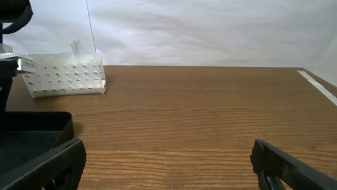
Measured along the approach axis, the fingertips are short of the rack at (66, 76) by 31.6 cm.
The lateral correction needed for the rack at (66, 76) is to the left.
